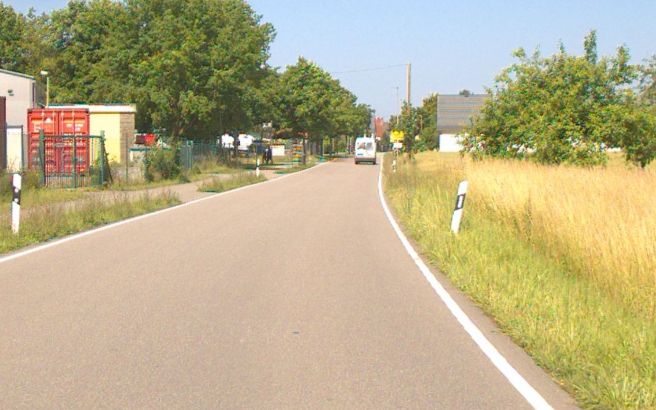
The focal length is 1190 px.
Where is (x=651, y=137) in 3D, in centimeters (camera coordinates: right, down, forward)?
(1108, -222, 4188)

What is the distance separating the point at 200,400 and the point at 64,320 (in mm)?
3479

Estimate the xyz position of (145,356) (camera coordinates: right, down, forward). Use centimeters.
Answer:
(-134, 106, 875)

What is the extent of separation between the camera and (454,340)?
383 inches

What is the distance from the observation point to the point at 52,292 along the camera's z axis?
1245 centimetres

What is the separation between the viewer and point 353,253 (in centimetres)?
1783

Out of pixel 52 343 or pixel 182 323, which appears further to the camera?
pixel 182 323

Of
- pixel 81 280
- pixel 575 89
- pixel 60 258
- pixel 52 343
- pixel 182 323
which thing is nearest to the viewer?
pixel 52 343

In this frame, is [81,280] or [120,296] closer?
[120,296]

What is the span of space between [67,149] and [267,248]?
29.8 metres

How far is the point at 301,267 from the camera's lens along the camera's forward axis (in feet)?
51.4

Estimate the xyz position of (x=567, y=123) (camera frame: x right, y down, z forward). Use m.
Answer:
(8.27, -2.72, 41.94)

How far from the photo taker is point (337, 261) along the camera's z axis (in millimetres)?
16508

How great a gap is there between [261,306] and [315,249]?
7.02 metres

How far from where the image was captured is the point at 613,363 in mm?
8504

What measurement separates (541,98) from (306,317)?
108 feet

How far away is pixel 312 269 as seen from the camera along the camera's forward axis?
15.4m

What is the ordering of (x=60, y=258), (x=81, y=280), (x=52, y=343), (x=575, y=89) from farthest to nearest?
(x=575, y=89) > (x=60, y=258) > (x=81, y=280) > (x=52, y=343)

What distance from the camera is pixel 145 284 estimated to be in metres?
13.4

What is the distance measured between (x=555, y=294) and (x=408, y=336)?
2.70 meters

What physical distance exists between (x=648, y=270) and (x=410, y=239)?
7952 mm

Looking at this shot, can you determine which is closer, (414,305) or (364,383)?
(364,383)

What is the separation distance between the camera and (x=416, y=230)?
20.6m
